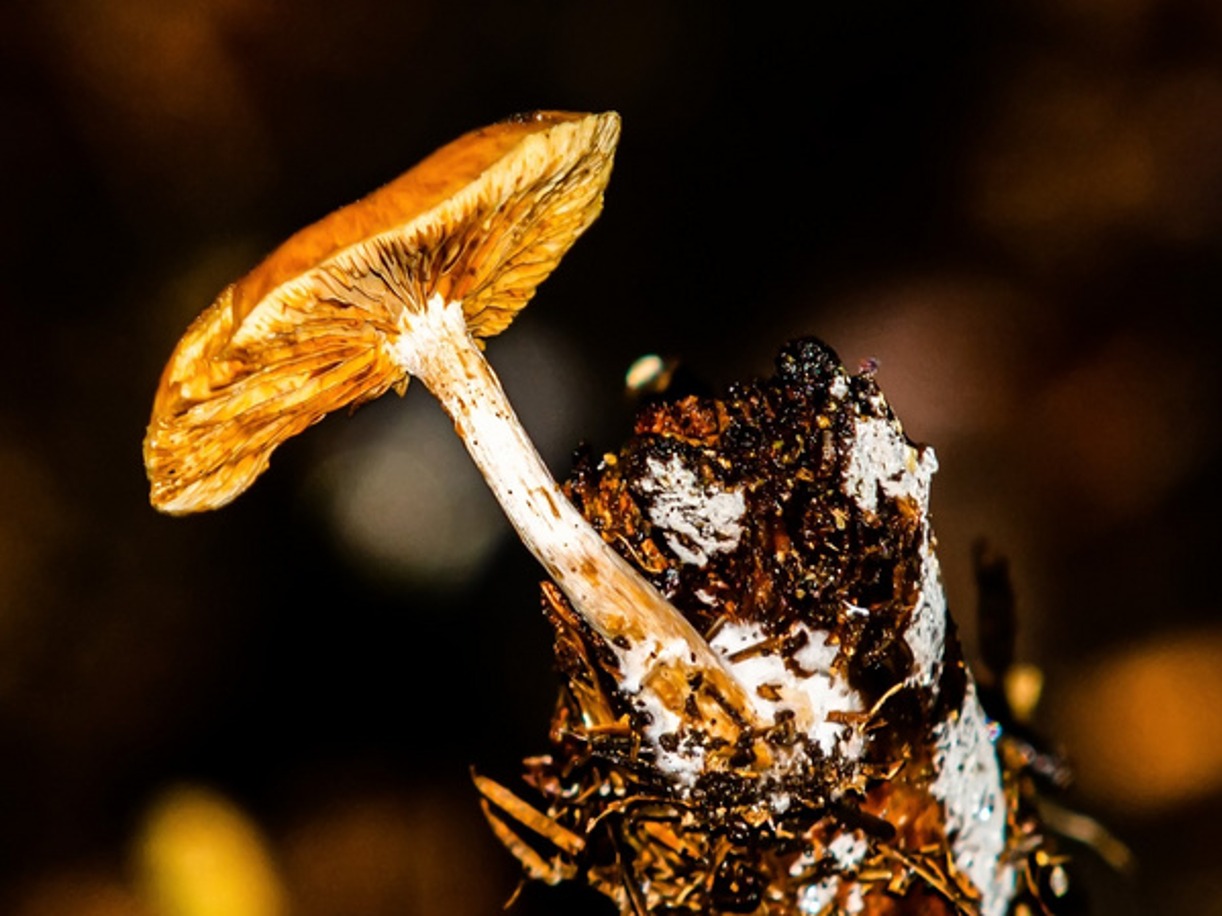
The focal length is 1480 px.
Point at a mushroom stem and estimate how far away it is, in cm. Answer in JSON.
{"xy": [570, 531], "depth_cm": 5.9}
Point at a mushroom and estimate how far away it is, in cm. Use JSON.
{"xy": [431, 333], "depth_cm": 5.9}
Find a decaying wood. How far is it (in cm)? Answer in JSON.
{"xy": [825, 817], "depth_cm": 6.2}
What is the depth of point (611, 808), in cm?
6.2
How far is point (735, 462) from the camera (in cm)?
6.0
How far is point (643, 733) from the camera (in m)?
0.06
